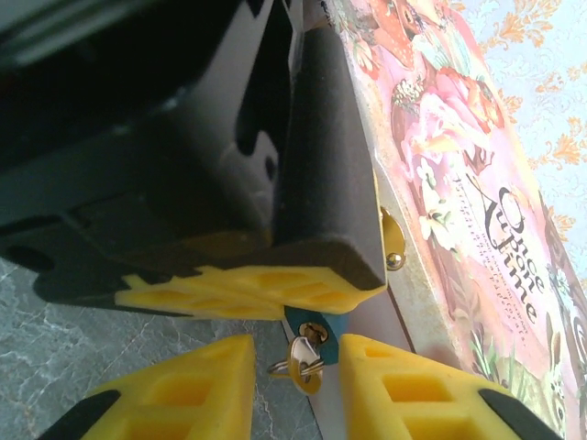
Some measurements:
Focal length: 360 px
<question>Fingertips to the pink illustrated box at <459, 175>: how far?
Options: 19.5 cm | 35.1 cm | 10.9 cm</question>
<answer>10.9 cm</answer>
<question>How do I get my jaws over to the small brass key at <303, 366>? Need all three directions.</question>
<answer>0.1 cm right, 0.2 cm down, 0.3 cm back</answer>
